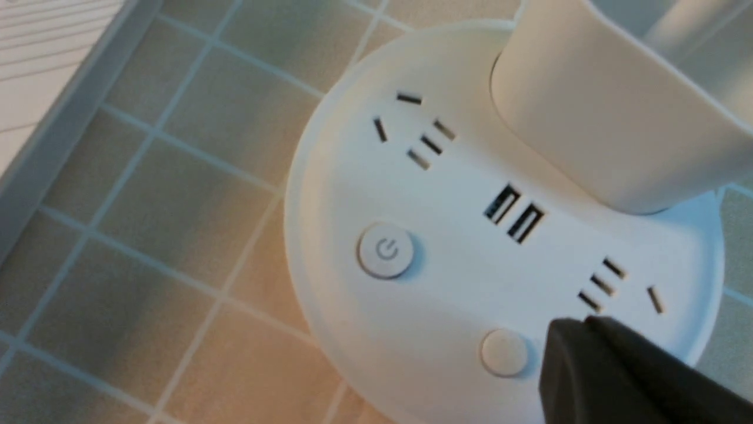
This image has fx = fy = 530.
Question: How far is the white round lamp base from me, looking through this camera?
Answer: 149 mm

